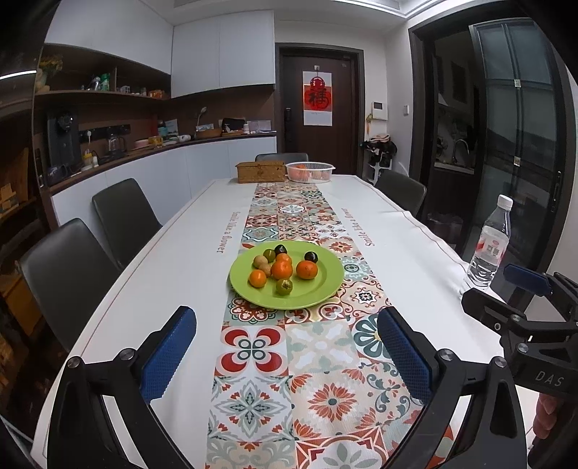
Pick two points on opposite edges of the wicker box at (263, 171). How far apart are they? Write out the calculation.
True size ≈ 24.4 cm
Edge pixels: (237, 172), (284, 171)
Apparent size = √((284 − 237)² + (172 − 171)²) = 47 px
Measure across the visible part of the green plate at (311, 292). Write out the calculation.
True size ≈ 21.2 cm
Edge pixels: (229, 275), (343, 275)
Apparent size = 343 − 229 = 114 px
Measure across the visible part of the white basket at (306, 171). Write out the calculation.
True size ≈ 22.8 cm
Edge pixels: (286, 171), (331, 174)
Apparent size = √((331 − 286)² + (174 − 171)²) = 45 px
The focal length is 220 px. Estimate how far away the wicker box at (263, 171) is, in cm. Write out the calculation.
Distance from the camera = focal length × true size / apparent size = 220 × 24.4 / 47 = 114.2 cm
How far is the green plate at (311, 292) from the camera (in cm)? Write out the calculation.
Distance from the camera = focal length × true size / apparent size = 220 × 21.2 / 114 = 40.9 cm
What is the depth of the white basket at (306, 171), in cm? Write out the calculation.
Distance from the camera = focal length × true size / apparent size = 220 × 22.8 / 45 = 111.5 cm
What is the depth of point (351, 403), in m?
0.206
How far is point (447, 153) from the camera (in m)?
2.074
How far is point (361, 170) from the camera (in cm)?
228.9
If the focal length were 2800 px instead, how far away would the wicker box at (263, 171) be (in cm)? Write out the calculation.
Distance from the camera = focal length × true size / apparent size = 2800 × 24.4 / 47 = 1453.6 cm
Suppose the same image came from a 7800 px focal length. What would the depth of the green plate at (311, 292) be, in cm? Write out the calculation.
Distance from the camera = focal length × true size / apparent size = 7800 × 21.2 / 114 = 1450.5 cm
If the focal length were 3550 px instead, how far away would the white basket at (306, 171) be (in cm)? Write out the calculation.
Distance from the camera = focal length × true size / apparent size = 3550 × 22.8 / 45 = 1798.7 cm
